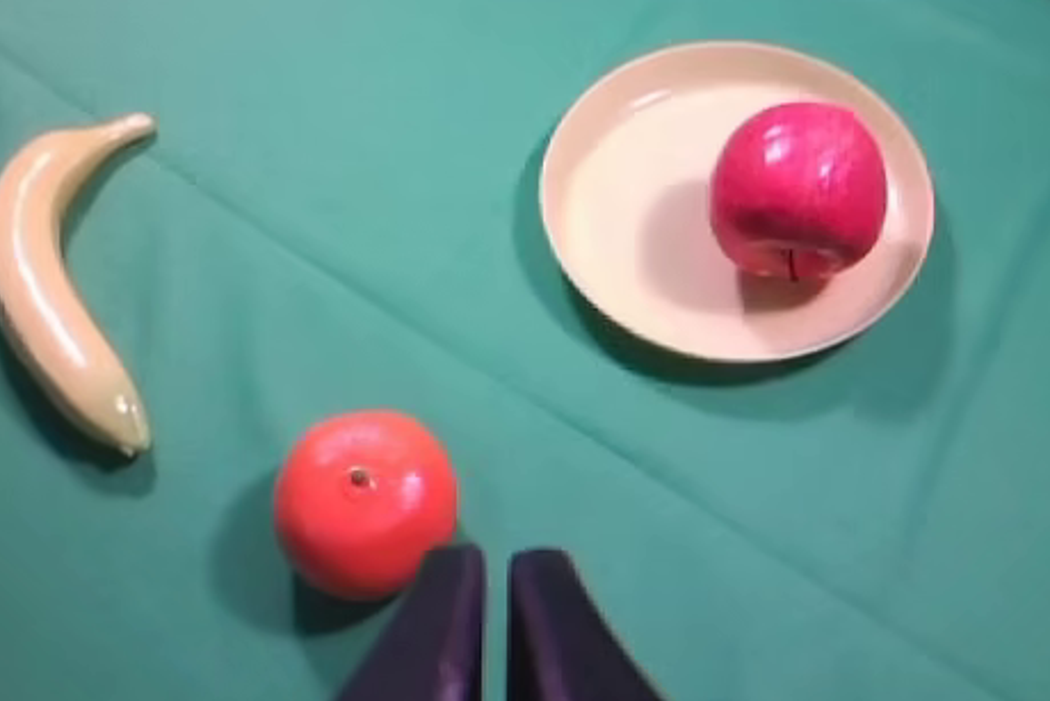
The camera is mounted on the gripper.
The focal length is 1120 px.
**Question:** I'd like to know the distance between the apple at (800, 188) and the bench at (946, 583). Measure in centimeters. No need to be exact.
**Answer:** 17 cm

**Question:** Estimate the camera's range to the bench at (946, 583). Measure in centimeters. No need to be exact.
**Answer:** 45 cm

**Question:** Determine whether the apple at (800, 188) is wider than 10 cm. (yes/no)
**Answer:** No

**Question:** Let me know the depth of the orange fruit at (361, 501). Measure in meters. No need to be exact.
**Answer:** 0.40 m

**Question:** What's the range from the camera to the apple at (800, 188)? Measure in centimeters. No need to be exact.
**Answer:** 44 cm

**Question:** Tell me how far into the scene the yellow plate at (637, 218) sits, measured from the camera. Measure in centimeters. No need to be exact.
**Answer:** 53 cm

